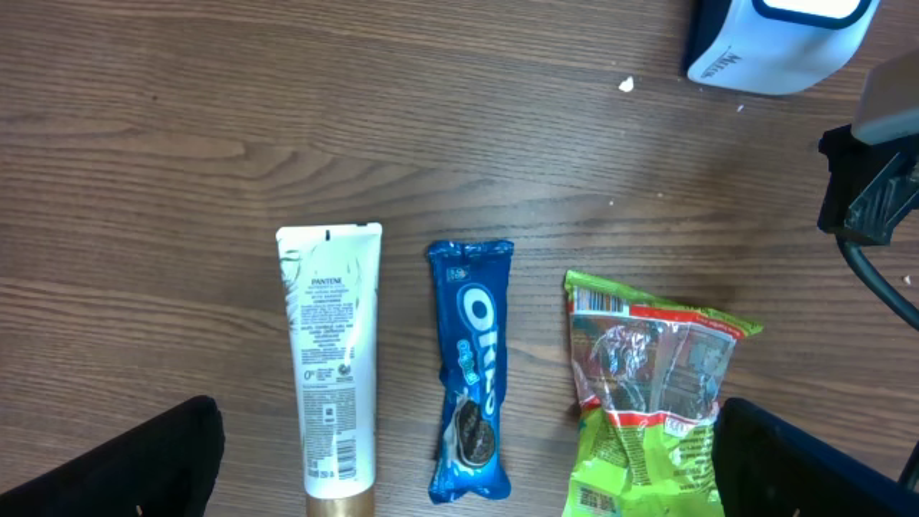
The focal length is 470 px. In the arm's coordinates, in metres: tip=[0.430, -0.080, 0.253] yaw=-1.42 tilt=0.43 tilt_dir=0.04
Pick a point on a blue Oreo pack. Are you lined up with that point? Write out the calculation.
Blue Oreo pack: at (470, 266)
Where the gripper would land: (443, 298)
Gap right in the picture ~ 0.019 m
Gap up in the picture ~ 0.022 m
Picture right, in the arm's axes = (cos(yaw), sin(yaw)) = (cos(-1.42), sin(-1.42)) = (0.150, -0.989)
Picture up, in the arm's axes = (-sin(yaw), cos(yaw)) = (0.989, 0.150)
Move = gap right * picture right + gap up * picture up = 0.019 * (0.150, -0.989) + 0.022 * (0.989, 0.150) = (0.025, -0.015) m
Goal = tip + move = (0.430, -0.080) + (0.025, -0.015) = (0.455, -0.095) m
Distance to move = sqrt(0.025**2 + (-0.015)**2) = 0.029 m
Lined up (within 0.02 m)? 0.029 >= 0.02, so no
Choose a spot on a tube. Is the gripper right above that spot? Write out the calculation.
Tube: at (330, 253)
Where the gripper would land: (443, 298)
Gap right in the picture ~ -0.081 m
Gap up in the picture ~ 0.031 m
Picture right, in the arm's axes = (cos(yaw), sin(yaw)) = (cos(-1.42), sin(-1.42)) = (0.150, -0.989)
Picture up, in the arm's axes = (-sin(yaw), cos(yaw)) = (0.989, 0.150)
Move = gap right * picture right + gap up * picture up = -0.081 * (0.150, -0.989) + 0.031 * (0.989, 0.150) = (0.019, 0.085) m
Goal = tip + move = (0.430, -0.080) + (0.019, 0.085) = (0.449, 0.005) m
Distance to move = sqrt(0.019**2 + 0.085**2) = 0.087 m
Lined up (within 0.02 m)? 0.087 >= 0.02, so no
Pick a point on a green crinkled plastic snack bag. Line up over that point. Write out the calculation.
Green crinkled plastic snack bag: at (652, 345)
Where the gripper would land: (443, 298)
Gap right in the picture ~ 0.146 m
Gap up in the picture ~ -0.031 m
Picture right, in the arm's axes = (cos(yaw), sin(yaw)) = (cos(-1.42), sin(-1.42)) = (0.150, -0.989)
Picture up, in the arm's axes = (-sin(yaw), cos(yaw)) = (0.989, 0.150)
Move = gap right * picture right + gap up * picture up = 0.146 * (0.150, -0.989) + (-0.031) * (0.989, 0.150) = (-0.009, -0.149) m
Goal = tip + move = (0.430, -0.080) + (-0.009, -0.149) = (0.421, -0.229) m
Distance to move = sqrt((-0.009)**2 + (-0.149)**2) = 0.149 m
Lined up to begin with (within 0.02 m)? 0.149 >= 0.02, so no
